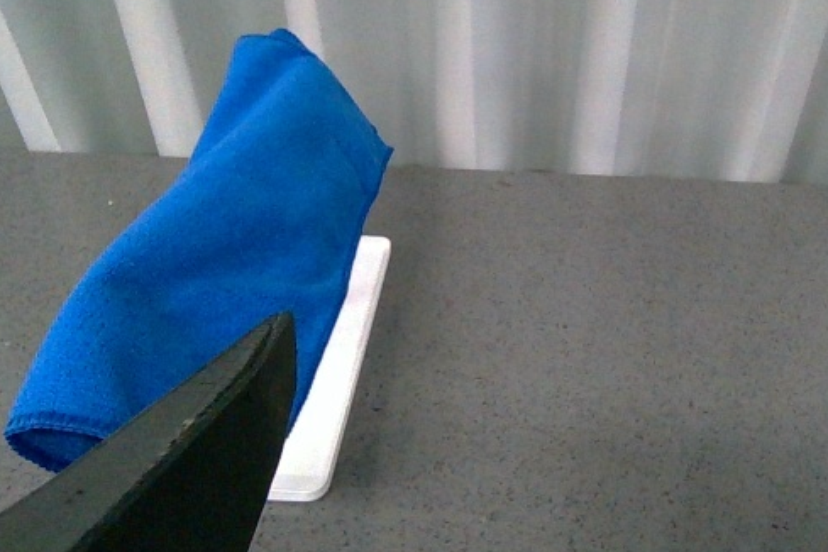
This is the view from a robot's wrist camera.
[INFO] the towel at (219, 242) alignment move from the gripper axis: Left by 14.2 cm; down by 10.6 cm.
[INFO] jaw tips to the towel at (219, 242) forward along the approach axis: 18.5 cm.
